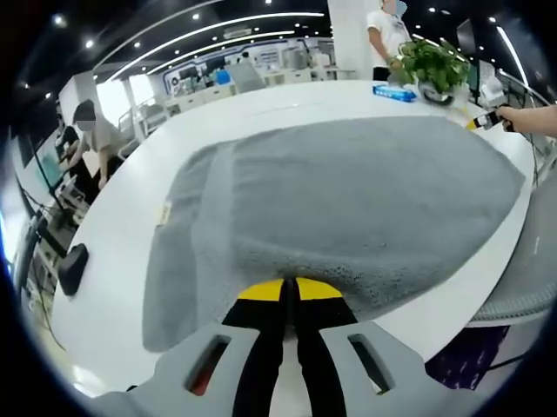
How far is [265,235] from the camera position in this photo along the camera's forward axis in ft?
0.509

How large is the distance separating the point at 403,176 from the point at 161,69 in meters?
6.820

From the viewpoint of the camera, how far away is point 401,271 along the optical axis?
106mm

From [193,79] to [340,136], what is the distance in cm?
567.9

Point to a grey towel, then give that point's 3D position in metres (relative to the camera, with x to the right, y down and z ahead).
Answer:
(348, 200), at (0.061, -0.002, 0.173)

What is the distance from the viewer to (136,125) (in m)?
1.918

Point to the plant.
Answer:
[432, 65]

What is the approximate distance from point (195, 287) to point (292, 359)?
0.093 meters

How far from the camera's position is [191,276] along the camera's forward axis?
13.4 cm

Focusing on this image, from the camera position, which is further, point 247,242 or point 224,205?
point 224,205

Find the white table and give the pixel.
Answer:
(104, 287)

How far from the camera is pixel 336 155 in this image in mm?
237

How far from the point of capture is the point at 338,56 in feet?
9.255

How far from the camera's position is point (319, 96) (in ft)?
1.814

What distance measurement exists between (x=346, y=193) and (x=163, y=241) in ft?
0.664

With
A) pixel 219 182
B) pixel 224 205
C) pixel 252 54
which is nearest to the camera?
pixel 224 205

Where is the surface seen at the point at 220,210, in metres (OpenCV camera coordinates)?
(-0.069, 0.008, 0.190)

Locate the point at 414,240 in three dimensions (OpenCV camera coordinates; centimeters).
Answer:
(10.7, 3.1, 12.3)

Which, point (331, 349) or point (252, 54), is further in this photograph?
point (252, 54)

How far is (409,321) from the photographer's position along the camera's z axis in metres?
0.084
